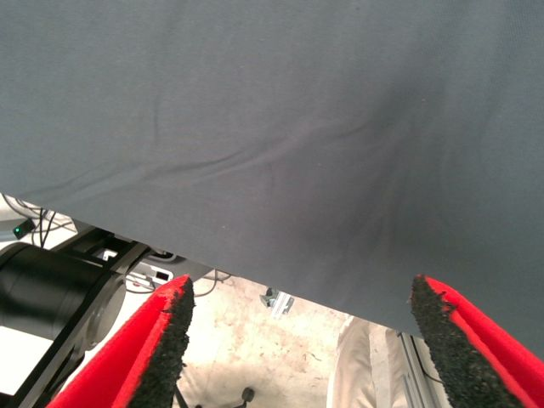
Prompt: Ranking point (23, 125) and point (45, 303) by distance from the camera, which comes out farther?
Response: point (45, 303)

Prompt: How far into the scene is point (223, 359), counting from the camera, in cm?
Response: ~167.6 centimeters

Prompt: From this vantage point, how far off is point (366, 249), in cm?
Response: ~22.7 centimeters

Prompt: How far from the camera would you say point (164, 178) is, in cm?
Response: ~21.5 centimeters

